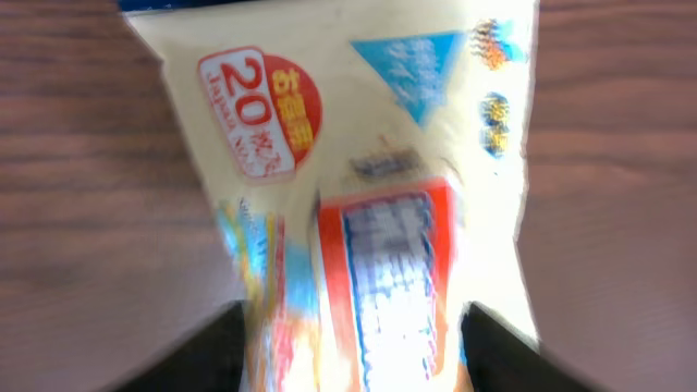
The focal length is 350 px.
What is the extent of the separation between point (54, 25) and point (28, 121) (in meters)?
0.033

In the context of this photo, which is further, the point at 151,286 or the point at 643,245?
the point at 643,245

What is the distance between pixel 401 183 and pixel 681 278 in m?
0.198

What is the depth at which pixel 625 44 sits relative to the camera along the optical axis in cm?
15.8

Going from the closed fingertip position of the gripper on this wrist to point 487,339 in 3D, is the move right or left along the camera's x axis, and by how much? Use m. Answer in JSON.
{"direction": "right", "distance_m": 0.029}

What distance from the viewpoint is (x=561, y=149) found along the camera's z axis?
161mm

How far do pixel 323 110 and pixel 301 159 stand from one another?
1.4 cm

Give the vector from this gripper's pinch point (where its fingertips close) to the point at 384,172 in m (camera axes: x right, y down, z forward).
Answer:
(0.010, -0.040, 0.001)

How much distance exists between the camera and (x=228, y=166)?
0.330ft

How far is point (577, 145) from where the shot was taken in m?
0.162

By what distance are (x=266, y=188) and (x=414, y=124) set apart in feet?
0.147

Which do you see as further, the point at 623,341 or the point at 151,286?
the point at 623,341

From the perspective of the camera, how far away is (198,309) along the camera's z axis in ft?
0.461

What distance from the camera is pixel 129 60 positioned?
0.394 ft

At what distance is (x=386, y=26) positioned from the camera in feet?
0.311

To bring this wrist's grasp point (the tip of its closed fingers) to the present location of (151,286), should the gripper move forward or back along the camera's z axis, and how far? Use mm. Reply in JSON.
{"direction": "forward", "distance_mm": 40}

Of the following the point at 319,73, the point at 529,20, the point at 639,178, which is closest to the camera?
the point at 319,73

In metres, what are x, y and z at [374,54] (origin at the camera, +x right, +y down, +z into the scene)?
(0.006, -0.038, 0.094)

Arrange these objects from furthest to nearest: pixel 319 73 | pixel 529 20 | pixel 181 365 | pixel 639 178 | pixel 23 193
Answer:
pixel 639 178
pixel 529 20
pixel 23 193
pixel 319 73
pixel 181 365

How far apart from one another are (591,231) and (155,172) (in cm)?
19.7

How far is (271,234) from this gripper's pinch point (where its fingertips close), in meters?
0.032

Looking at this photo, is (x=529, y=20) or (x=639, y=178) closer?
(x=529, y=20)

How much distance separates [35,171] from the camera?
0.393 feet

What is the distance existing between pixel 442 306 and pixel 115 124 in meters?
0.125

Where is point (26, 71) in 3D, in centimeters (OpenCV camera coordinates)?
(-10.6, -4.1, 11.4)

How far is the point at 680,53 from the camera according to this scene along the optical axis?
16.5 centimetres

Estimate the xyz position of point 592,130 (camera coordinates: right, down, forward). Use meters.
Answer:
(0.112, -0.031, 0.163)
